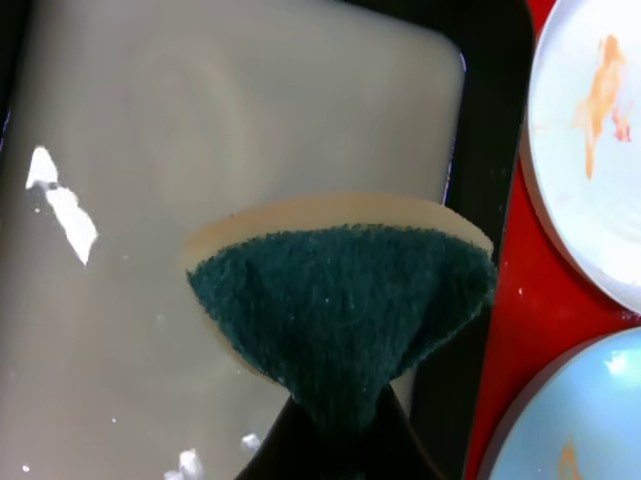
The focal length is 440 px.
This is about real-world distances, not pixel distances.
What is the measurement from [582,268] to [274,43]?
0.167 metres

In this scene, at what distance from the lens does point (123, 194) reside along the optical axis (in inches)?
6.62

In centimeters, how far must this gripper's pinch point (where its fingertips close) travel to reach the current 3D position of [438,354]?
9.7

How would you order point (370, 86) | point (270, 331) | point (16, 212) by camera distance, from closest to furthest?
point (270, 331) < point (16, 212) < point (370, 86)

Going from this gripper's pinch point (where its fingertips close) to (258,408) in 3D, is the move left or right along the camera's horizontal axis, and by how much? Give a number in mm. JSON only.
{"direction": "left", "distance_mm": 30}

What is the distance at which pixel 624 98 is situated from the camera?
0.204 m

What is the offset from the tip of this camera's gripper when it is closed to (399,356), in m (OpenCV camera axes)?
(0.009, -0.014, -0.022)

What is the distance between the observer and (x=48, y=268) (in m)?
0.164

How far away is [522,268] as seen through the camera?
0.653ft

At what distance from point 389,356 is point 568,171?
0.561ft

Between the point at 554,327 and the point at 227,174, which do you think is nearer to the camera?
the point at 227,174

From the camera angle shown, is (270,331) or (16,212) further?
(16,212)

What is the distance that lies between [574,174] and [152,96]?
0.188 meters

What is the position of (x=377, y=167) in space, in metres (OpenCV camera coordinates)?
(0.025, -0.031, 0.186)

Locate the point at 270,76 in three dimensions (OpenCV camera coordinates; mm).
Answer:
(-20, -67, 178)

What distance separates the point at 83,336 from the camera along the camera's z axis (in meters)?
0.166

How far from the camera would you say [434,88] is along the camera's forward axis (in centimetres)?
19.1

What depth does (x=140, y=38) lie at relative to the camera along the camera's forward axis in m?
0.169

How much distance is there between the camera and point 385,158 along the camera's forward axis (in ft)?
0.613

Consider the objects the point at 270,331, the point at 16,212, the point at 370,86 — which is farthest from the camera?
the point at 370,86

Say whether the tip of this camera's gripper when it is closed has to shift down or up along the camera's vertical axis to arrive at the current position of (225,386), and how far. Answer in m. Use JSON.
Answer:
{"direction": "down", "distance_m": 0.024}

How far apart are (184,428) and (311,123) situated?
0.435ft

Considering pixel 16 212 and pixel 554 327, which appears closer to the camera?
pixel 16 212

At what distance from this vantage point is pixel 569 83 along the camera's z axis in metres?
0.194

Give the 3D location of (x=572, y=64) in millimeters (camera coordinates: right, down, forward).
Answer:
(117, -82, 194)

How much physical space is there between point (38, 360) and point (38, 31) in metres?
0.120

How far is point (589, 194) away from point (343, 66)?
0.429 feet
